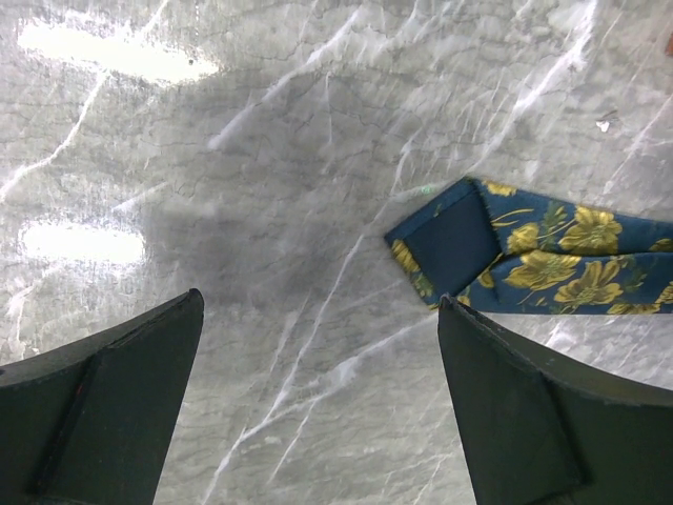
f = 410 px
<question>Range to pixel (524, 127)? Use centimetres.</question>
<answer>20.0cm</answer>
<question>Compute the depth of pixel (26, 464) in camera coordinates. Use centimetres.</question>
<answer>6.7cm</answer>
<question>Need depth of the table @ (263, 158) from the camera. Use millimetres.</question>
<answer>173mm</answer>
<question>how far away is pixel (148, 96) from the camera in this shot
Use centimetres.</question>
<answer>15.5cm</answer>
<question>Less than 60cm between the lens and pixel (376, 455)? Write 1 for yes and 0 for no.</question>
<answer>1</answer>
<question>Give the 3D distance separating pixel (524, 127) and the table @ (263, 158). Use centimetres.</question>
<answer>12.7cm</answer>
